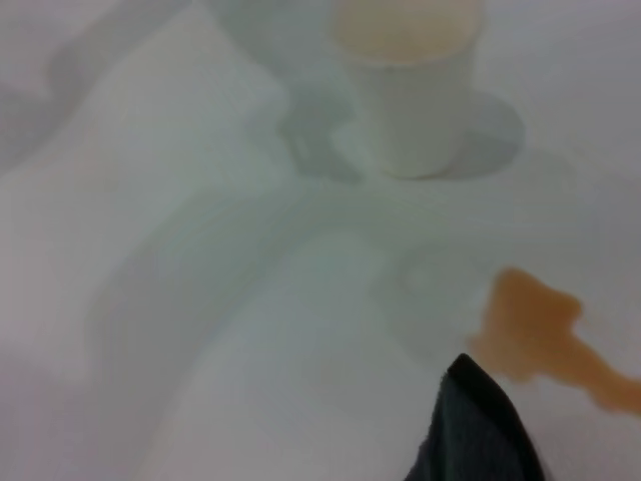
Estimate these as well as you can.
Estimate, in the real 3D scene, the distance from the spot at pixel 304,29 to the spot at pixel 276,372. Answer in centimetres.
27.1
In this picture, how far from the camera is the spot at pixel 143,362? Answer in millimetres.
290
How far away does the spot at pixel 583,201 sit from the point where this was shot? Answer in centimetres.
30.5
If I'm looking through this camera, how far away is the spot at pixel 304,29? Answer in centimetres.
44.2
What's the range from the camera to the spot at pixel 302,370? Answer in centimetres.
27.3
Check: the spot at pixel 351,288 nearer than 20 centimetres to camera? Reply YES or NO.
NO.
